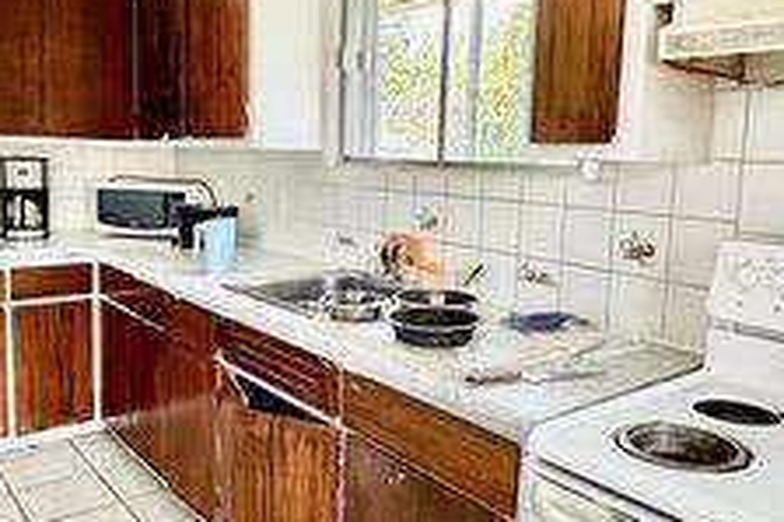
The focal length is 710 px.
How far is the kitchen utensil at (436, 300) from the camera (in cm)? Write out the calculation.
Edges: (395, 297), (477, 299)
Physical size ≈ 24.0 cm
Size in pixels = √((477 − 395)² + (299 − 297)²) = 82 px
Distance = focal length × physical size / size in pixels = 710 × 24.0 / 82 = 207.8 cm
